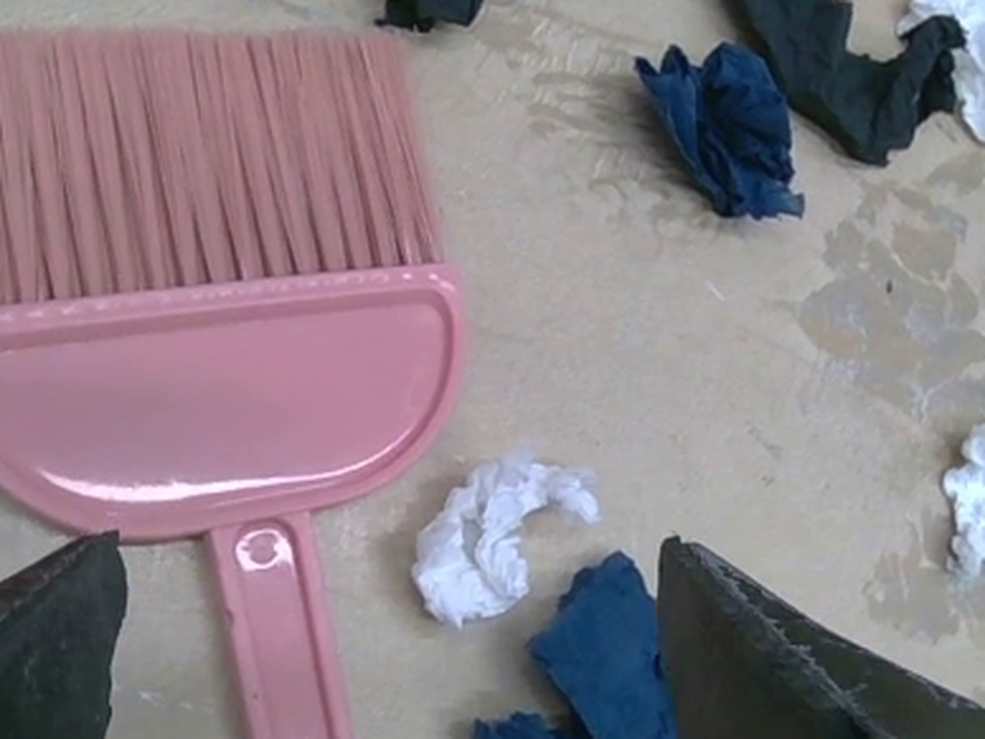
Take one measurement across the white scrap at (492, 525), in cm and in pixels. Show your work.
Actual size ≈ 2.4 cm
Opposite edges: (454, 487), (524, 557)
Size in pixels = √((524 - 454)² + (557 - 487)²) = 99 px
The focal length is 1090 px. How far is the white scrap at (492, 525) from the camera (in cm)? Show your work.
Depth = focal length · actual size / size in pixels = 1090 · 2.4 / 99 = 26.4 cm
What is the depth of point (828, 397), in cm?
32.4
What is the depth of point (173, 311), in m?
0.242
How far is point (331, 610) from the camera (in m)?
0.245
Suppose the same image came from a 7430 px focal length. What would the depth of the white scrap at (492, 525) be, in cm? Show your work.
Depth = focal length · actual size / size in pixels = 7430 · 2.4 / 99 = 180.1 cm
